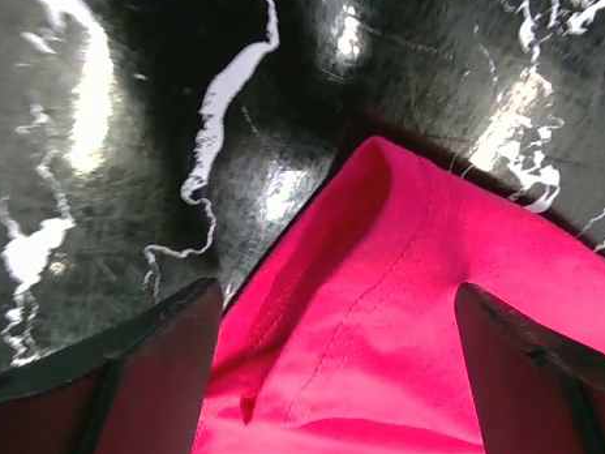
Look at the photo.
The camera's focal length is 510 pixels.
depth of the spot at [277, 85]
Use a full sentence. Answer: The depth of the spot at [277, 85] is 12.5 centimetres.
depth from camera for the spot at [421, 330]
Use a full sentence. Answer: The spot at [421, 330] has a depth from the camera of 16.6 centimetres.
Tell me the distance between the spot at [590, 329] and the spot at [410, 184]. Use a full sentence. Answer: Taking depth into account, the spot at [590, 329] and the spot at [410, 184] are 10.5 centimetres apart.
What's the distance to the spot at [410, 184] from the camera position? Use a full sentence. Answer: In camera coordinates, the spot at [410, 184] has a depth of 13.3 centimetres.
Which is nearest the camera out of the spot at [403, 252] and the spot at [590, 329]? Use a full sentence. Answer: In the comparison between the spot at [403, 252] and the spot at [590, 329], the closer to the camera is the spot at [403, 252].
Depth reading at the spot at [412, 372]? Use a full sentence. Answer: Along the camera's viewing axis, the spot at [412, 372] is 17.8 centimetres out.
